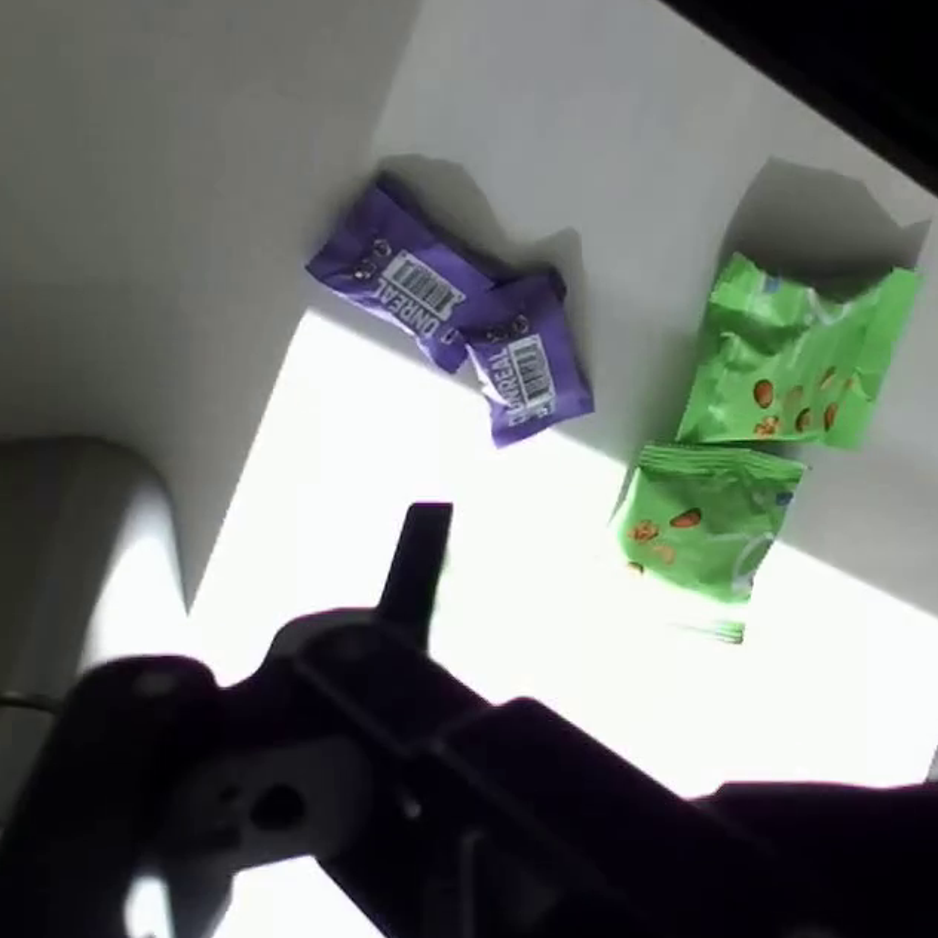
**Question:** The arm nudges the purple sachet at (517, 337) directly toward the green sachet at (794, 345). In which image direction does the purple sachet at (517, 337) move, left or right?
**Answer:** Right

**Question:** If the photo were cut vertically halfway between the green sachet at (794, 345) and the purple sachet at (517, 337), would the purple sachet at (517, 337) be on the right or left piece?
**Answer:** Left

